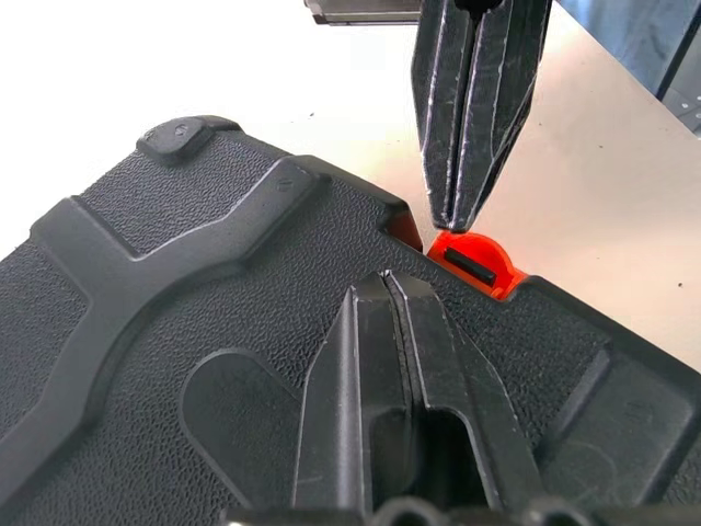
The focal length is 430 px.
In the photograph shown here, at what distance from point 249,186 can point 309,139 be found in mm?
81

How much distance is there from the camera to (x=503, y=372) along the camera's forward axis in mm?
92

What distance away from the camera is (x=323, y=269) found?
11.2 cm

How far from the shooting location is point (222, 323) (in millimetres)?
109

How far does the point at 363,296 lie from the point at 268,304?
0.04 metres

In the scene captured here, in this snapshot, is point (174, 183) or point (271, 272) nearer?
point (271, 272)

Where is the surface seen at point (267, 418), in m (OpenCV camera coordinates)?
(-0.018, 0.033, 0.094)

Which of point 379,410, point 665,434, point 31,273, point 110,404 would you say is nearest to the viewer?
point 379,410

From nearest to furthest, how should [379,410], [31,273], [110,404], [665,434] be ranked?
[379,410] < [665,434] < [110,404] < [31,273]

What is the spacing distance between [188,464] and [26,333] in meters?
0.07

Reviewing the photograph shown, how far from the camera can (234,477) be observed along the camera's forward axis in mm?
90

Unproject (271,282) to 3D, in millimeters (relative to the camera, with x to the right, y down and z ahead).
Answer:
(-20, 4, 112)

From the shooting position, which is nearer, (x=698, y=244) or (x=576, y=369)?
(x=576, y=369)

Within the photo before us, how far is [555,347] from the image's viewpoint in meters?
0.09

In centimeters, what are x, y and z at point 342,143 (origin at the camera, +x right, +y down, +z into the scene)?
(-0.3, -5.7, 20.0)

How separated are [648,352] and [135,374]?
0.380ft

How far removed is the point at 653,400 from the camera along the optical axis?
8.3 centimetres

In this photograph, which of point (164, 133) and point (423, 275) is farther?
point (164, 133)

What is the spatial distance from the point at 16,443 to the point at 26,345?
0.03 meters

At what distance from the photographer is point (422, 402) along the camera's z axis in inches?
2.30

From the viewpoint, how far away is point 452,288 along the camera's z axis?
4.07 inches

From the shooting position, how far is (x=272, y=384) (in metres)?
0.10

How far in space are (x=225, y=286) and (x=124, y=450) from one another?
0.146 feet
